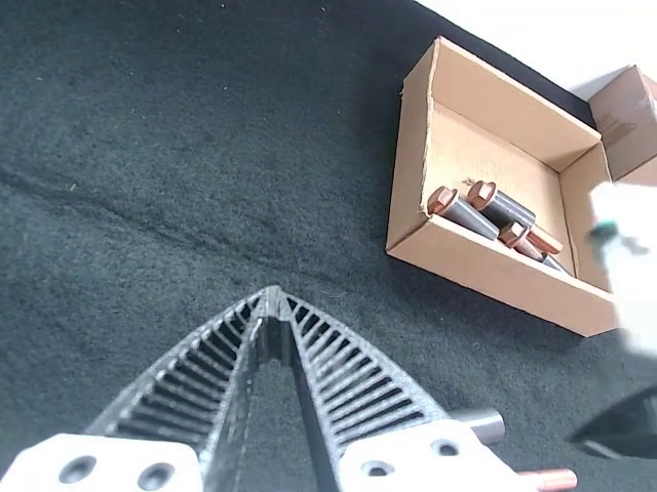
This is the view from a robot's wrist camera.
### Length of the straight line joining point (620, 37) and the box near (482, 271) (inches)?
11 inches

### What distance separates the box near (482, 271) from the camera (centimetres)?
25 centimetres

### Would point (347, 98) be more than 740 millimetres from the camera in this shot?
No

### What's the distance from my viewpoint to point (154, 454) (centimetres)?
7 centimetres

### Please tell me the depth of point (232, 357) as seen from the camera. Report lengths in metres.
0.10 metres

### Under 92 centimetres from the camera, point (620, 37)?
Yes

